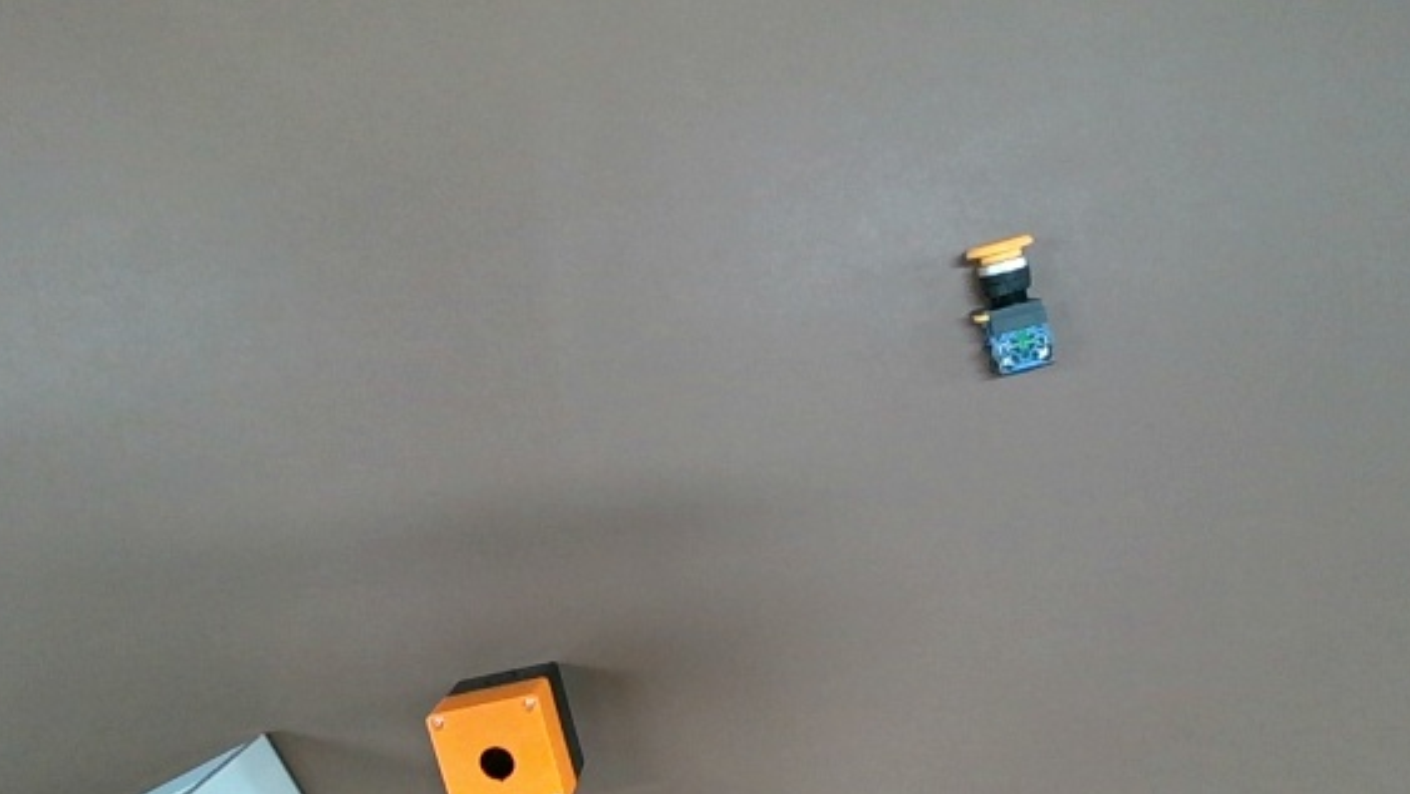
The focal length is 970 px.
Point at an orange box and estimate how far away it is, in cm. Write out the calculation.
Location: (502, 730)
Edges: (440, 764), (573, 731)
Apparent size = √((573 - 440)² + (764 - 731)²) = 137 px
Real size ≈ 8.4 cm
Depth = focal length · real size / apparent size = 970 · 8.4 / 137 = 59.5 cm
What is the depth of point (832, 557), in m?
0.626
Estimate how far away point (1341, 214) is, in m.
0.575
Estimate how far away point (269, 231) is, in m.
0.601
